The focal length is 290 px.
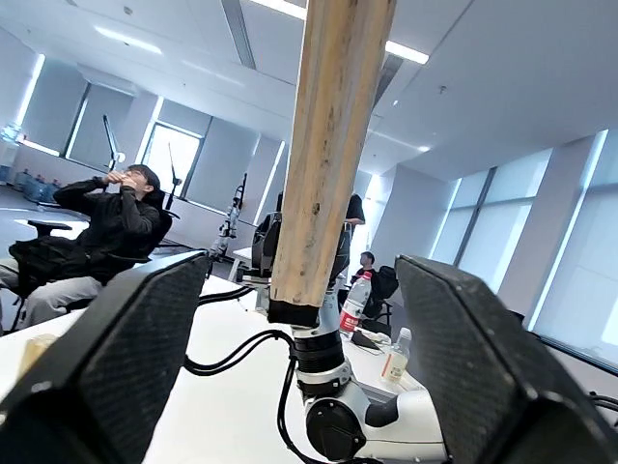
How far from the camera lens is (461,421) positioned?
6.1cm

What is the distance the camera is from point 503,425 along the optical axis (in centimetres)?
4.7

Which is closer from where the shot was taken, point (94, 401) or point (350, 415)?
point (94, 401)

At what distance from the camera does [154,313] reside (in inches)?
2.63

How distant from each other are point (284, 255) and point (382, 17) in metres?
0.14

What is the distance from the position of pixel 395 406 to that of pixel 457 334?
323mm

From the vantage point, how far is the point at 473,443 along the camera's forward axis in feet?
0.19

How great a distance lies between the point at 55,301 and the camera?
4.087ft

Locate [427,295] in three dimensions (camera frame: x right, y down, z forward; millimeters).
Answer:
(31, 13, 76)

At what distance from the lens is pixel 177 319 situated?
0.08m

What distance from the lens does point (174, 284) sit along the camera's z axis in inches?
3.00

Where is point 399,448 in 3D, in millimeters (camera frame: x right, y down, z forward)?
(98, 216, 316)

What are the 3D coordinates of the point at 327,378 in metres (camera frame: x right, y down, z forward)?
(0.023, 0.159, 0.355)

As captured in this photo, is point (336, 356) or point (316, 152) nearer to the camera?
point (316, 152)

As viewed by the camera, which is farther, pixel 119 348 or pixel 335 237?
pixel 335 237

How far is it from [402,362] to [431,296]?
35.96 inches

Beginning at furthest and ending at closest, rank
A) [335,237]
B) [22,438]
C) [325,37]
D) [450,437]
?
[335,237] → [325,37] → [450,437] → [22,438]

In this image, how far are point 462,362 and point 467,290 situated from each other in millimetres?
15

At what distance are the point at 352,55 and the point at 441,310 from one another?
13.3 centimetres

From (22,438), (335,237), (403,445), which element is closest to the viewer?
(22,438)

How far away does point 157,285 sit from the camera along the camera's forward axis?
0.07m

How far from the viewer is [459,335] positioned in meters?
0.06
